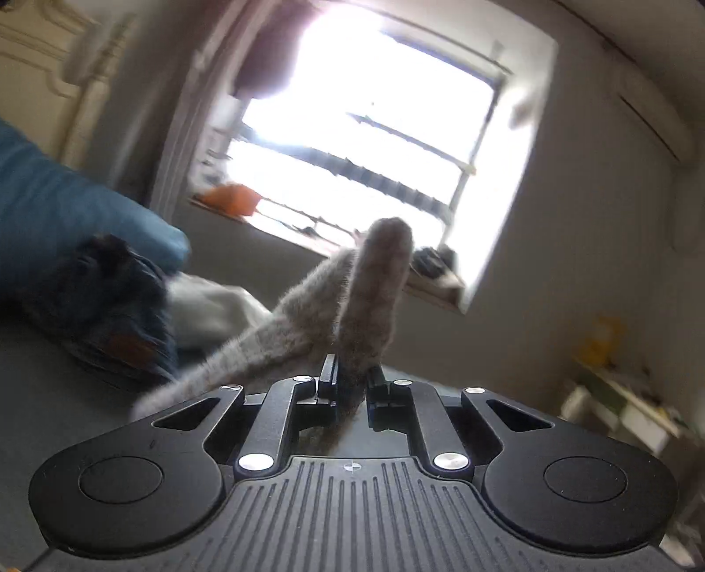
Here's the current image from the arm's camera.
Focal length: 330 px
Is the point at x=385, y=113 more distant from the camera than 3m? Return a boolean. False
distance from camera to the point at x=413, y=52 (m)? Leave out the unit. 1.88
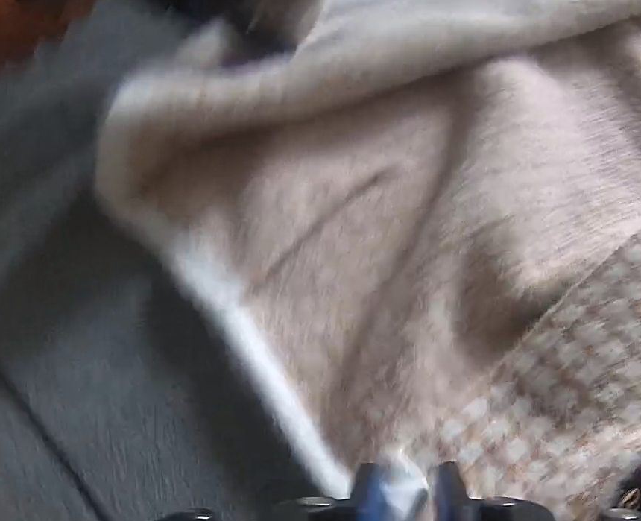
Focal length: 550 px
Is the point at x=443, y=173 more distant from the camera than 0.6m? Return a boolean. False
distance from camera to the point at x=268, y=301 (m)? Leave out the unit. 0.24
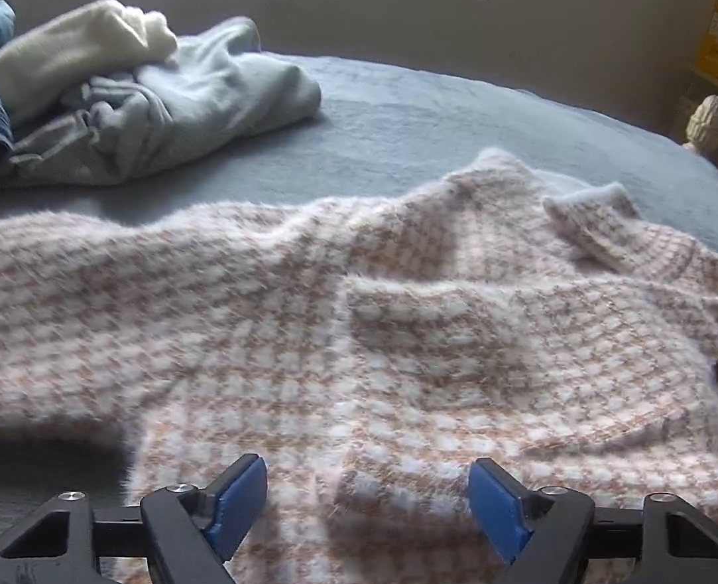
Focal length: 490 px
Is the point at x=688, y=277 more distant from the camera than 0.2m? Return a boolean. True
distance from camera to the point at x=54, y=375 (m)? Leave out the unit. 0.17
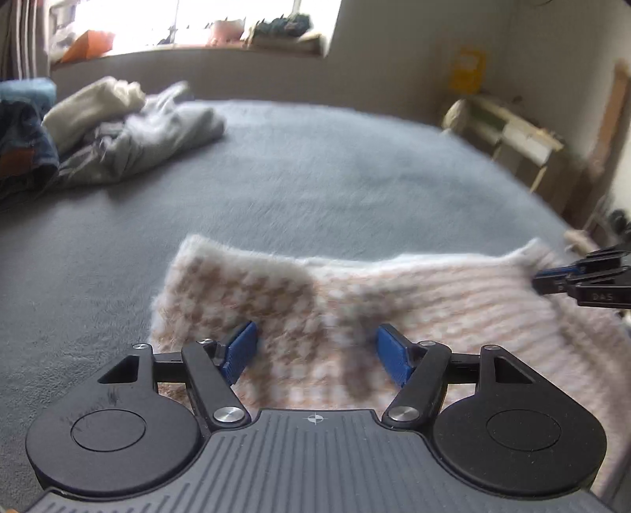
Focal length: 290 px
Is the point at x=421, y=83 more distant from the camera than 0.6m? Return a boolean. True
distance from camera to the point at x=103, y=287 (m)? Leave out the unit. 0.19
